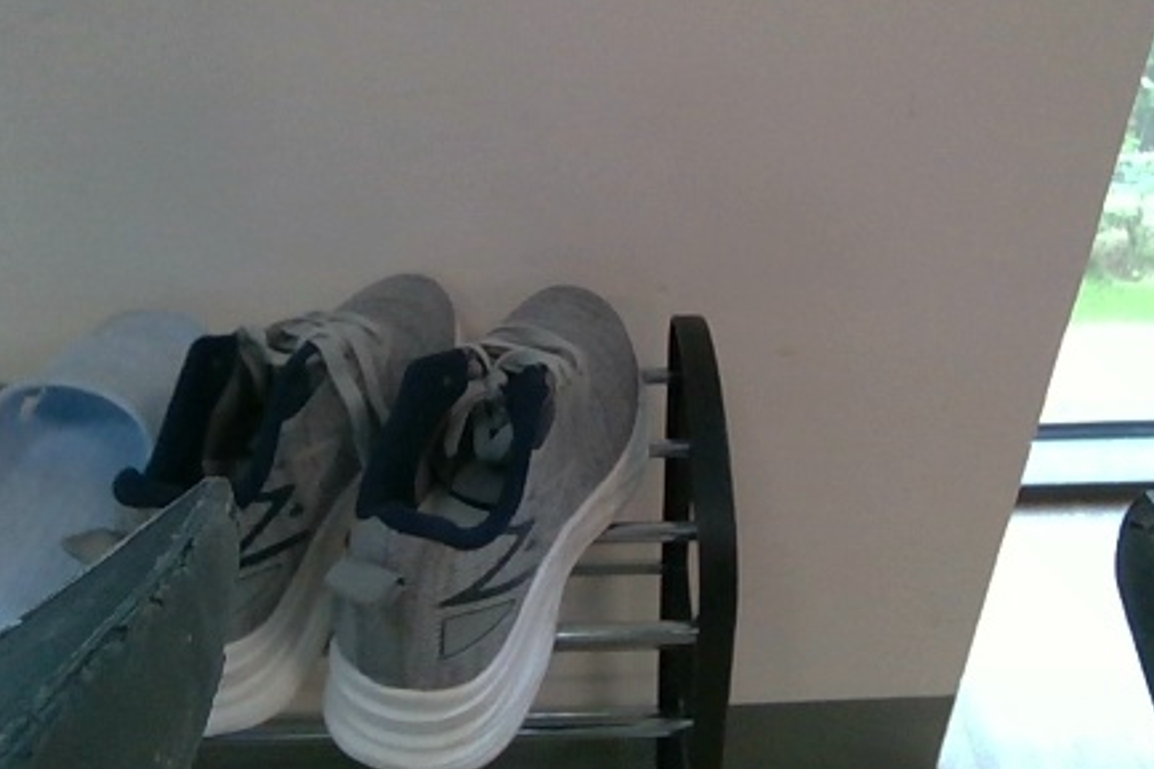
Prompt: Estimate the physical length of the sneaker at (514, 443) from the picture.
a: 25.2 centimetres
b: 3.4 centimetres
c: 6.6 centimetres
d: 12.9 centimetres
Response: a

Prompt: How far into the scene is the sneaker at (514, 443), counting from the camera?
a: 30.4 centimetres
b: 44.3 centimetres
c: 64.6 centimetres
Response: b

